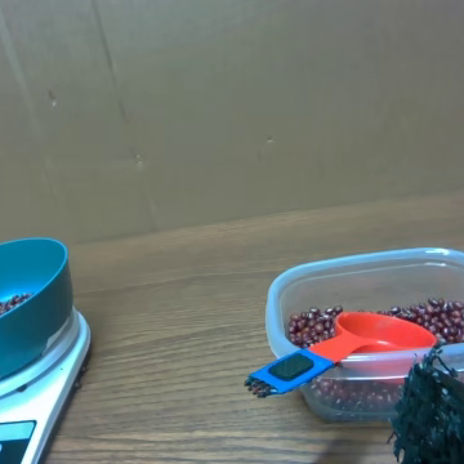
**in gripper-cam coordinates, is the white scale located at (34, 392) an up move or a down move?**
down

**If you want to line up with the scoop located at (373, 333), is it a left or a right move?**
right

**Guess how far the white scale is from the lens. No need to be exact.**
approximately 14 inches

**What is the remaining forward travel for the fingers to reach the bowl located at (19, 266)? No need to be exact.**
approximately 12 inches

**What's the approach-axis offset to the scoop located at (373, 333) from the fingertips? No need to be exact.**
approximately 6 inches

**Which way should the end effector shift to line up with the white scale, left or right?**
left

**The bowl located at (19, 266) sideways from the fingers: how far? No need to be exact.**
left 8 inches

